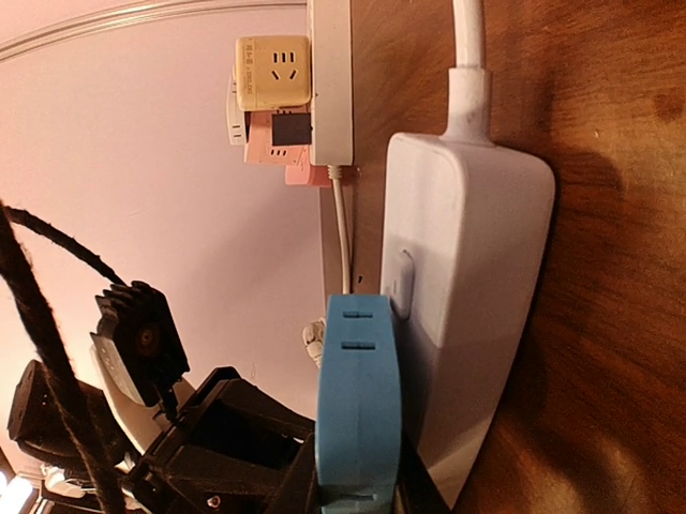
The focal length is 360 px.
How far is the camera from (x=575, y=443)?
2.50 inches

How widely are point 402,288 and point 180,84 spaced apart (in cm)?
59.8

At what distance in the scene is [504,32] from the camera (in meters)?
0.078

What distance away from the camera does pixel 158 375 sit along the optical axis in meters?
0.147

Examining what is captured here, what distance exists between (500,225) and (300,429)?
0.133 metres

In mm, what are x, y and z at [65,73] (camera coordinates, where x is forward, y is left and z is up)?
(466, 516, 331)

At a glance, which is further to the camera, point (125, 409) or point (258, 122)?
point (258, 122)

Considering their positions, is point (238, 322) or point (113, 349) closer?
point (113, 349)

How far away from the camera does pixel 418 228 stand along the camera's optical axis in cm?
8.1

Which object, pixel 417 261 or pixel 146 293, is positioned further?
pixel 146 293

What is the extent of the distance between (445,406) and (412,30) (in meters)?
0.147

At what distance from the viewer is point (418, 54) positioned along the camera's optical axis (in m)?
0.135

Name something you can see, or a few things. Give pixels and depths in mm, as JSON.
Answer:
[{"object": "strip", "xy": [461, 300], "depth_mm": 71}, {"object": "yellow cube adapter", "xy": [273, 70], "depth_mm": 249}, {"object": "blue plug", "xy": [359, 397], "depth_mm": 65}]

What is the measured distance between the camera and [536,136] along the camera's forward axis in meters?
0.075

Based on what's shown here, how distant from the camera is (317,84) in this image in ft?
0.853

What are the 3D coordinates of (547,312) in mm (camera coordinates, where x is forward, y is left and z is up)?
(76, -47, -14)

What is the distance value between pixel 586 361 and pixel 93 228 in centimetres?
69.0

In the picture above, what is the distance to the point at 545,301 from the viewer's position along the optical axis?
0.253ft
